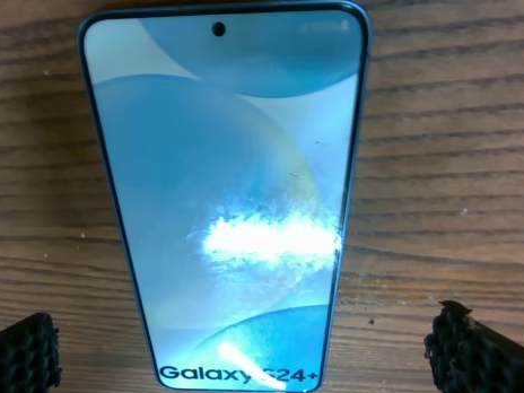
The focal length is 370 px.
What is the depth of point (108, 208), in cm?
13.1
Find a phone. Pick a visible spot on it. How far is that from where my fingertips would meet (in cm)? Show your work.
Where the fingertips would meet: at (230, 333), depth: about 9.5 cm
Phone: at (226, 83), depth: about 9.9 cm
Ahead = object depth - fingertip depth = 9.9 - 9.5 = 0.4 cm
Right of the fingertips: about -0.1 cm
Down from the fingertips: about -6.6 cm
Total distance = sqrt(ahead^2 + right^2 + down^2) = sqrt(0.4^2 + (-0.1)^2 + (-6.6)^2) = 6.6 cm
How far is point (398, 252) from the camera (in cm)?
13.5
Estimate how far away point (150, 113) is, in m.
0.104
